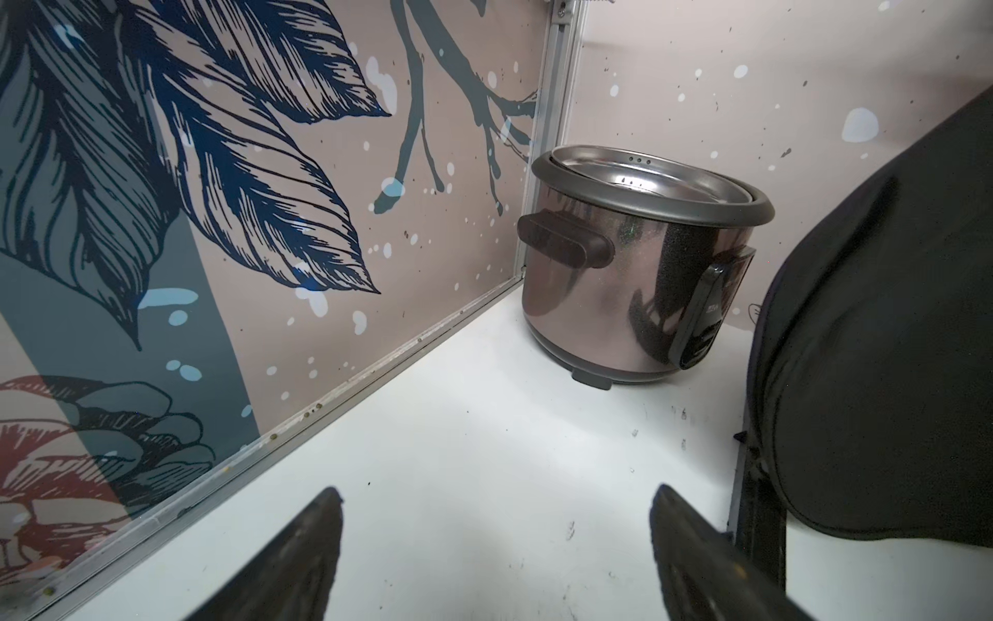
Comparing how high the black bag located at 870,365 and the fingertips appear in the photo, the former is higher.
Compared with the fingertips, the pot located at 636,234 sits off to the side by 4.1 inches right.
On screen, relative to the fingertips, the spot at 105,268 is higher.
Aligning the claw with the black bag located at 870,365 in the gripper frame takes 8.1 inches right and 1.0 inches down.
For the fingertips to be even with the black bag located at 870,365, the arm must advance 3.7 inches.
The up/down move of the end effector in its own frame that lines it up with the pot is 0.6 inches up.
